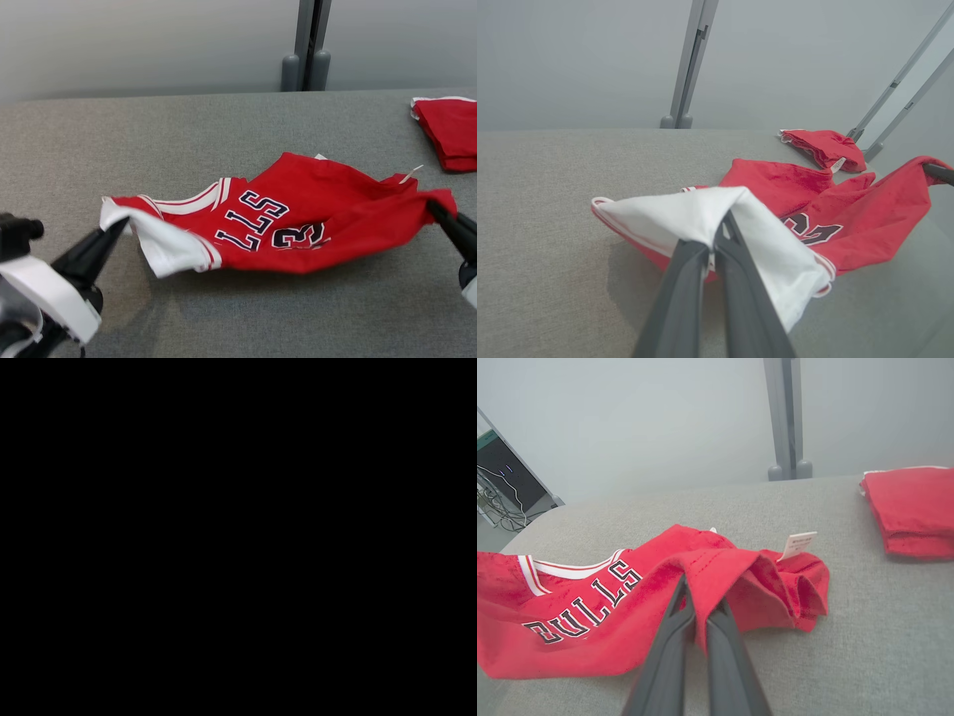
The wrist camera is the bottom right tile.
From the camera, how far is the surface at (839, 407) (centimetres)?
Depth: 55.4 centimetres.
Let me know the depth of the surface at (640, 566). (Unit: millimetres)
Roughly 311 millimetres from the viewpoint.
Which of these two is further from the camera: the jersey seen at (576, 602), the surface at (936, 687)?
Probably the jersey seen at (576, 602).
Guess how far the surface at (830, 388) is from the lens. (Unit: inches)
About 21.0 inches from the camera.
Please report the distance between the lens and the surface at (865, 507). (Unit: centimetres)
It's about 31.7 centimetres away.
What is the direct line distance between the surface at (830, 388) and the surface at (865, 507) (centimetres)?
About 34.7 centimetres.
